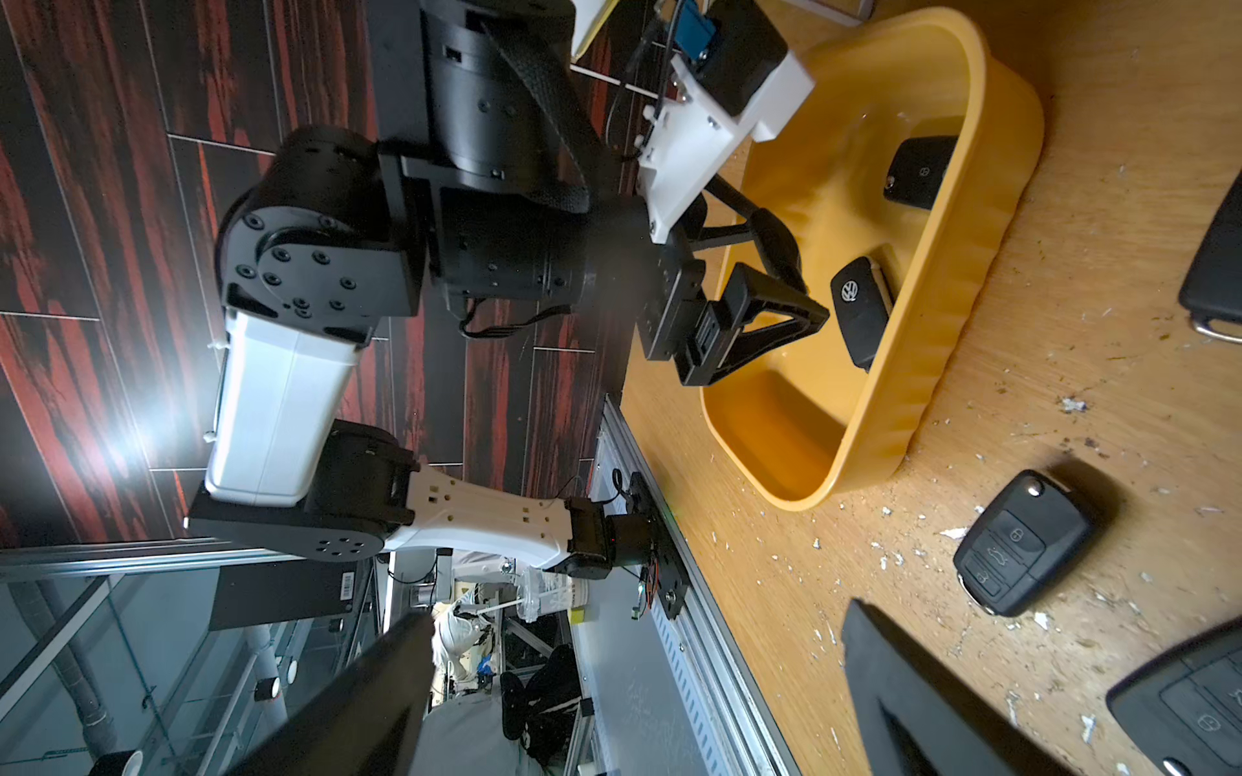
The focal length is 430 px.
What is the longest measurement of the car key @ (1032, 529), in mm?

64 mm

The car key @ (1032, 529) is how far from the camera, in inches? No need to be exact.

7 in

